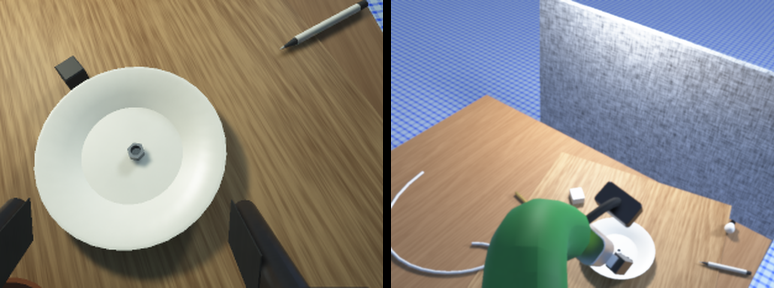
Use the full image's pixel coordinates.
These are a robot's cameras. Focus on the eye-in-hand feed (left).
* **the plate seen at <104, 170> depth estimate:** 9.9 inches
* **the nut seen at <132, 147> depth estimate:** 10.0 inches
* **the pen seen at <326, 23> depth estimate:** 12.1 inches
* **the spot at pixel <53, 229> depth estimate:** 9.3 inches
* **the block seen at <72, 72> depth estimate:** 10.5 inches
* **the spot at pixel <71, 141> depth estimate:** 10.0 inches
